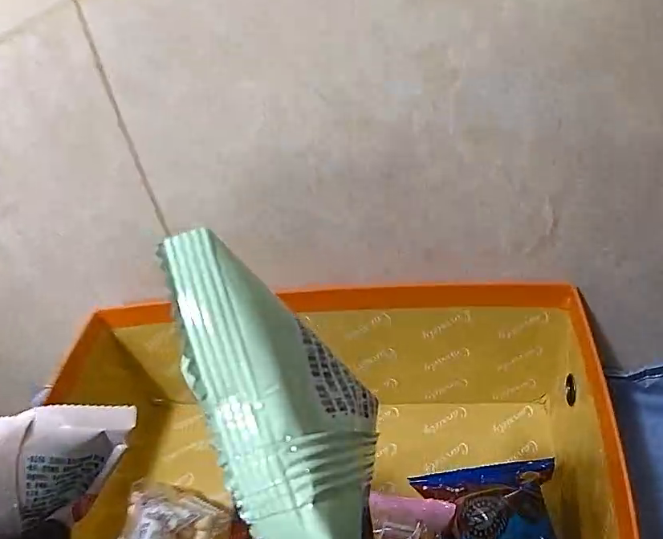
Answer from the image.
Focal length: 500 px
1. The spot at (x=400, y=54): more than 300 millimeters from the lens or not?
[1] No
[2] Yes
1
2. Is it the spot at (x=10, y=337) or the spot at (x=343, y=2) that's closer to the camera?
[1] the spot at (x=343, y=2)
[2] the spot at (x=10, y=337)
1
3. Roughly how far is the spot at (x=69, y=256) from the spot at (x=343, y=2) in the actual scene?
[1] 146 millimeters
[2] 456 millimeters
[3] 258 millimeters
3
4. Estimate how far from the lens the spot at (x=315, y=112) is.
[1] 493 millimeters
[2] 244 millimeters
2
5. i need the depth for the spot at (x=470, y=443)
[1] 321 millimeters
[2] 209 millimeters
1
